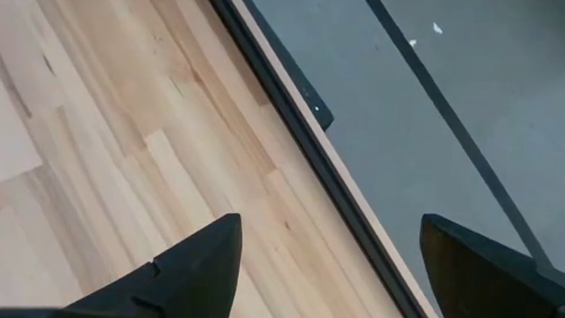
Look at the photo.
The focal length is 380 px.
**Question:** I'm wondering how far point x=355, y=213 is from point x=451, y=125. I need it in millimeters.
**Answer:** 1393 millimeters.

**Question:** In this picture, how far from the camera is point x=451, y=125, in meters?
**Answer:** 1.657 meters.

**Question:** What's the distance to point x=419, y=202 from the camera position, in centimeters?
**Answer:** 150.3 centimeters.

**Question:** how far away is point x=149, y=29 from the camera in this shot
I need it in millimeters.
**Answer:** 467 millimeters.

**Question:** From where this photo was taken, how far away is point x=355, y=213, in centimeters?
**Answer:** 45.4 centimeters.

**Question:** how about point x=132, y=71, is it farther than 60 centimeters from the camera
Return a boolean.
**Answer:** False

